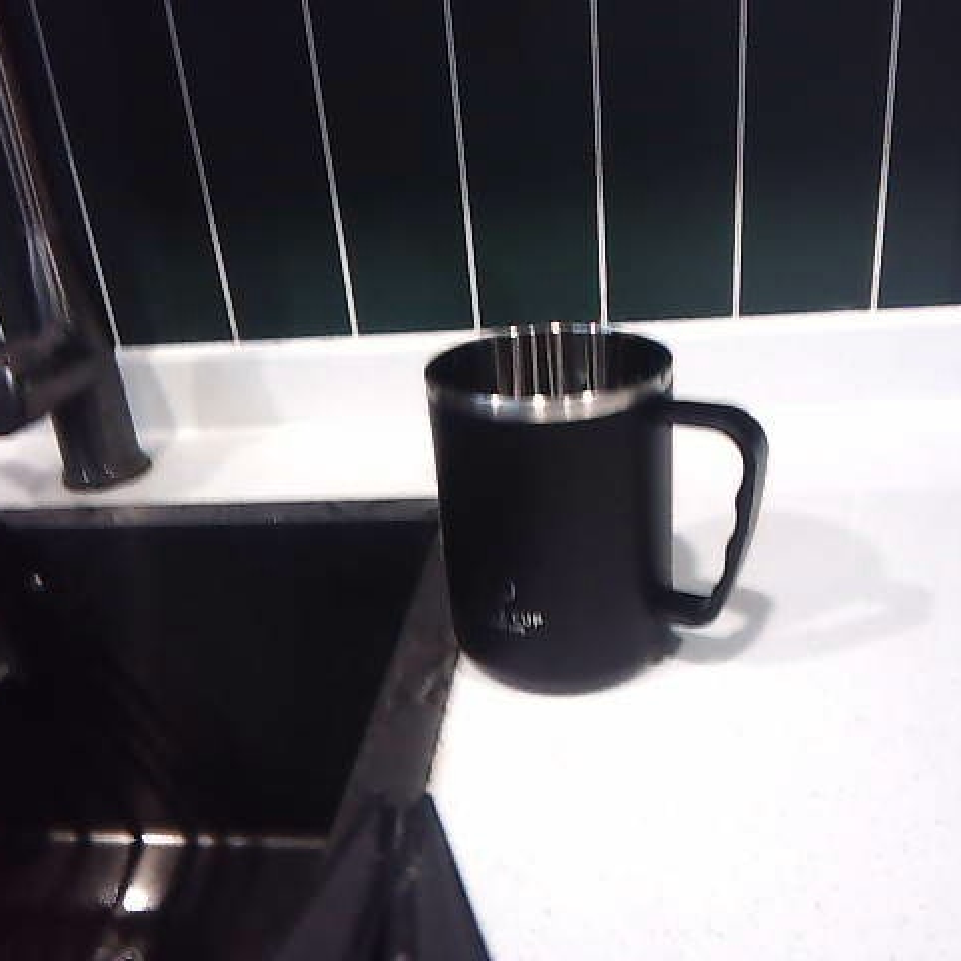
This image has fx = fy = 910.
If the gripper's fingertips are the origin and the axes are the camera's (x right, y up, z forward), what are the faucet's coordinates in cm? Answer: [-21.9, 9.2, 37.7]
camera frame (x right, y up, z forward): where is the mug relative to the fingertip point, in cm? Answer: [2.7, 5.5, 18.6]
